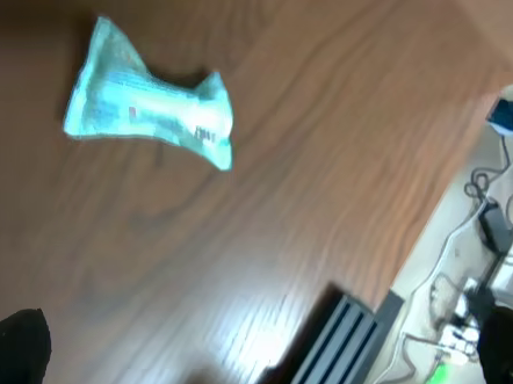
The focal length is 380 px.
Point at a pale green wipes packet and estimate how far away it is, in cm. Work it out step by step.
Location: (128, 106)
Opposite edges: (79, 76), (229, 107)
Size in the image = √((229 - 79)² + (107 - 76)²) = 153 px
Physical size ≈ 11.2 cm
Depth = focal length · physical size / size in the image = 380 · 11.2 / 153 = 27.8 cm
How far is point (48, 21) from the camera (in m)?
0.287
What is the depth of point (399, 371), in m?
1.477
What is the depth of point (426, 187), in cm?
42.4
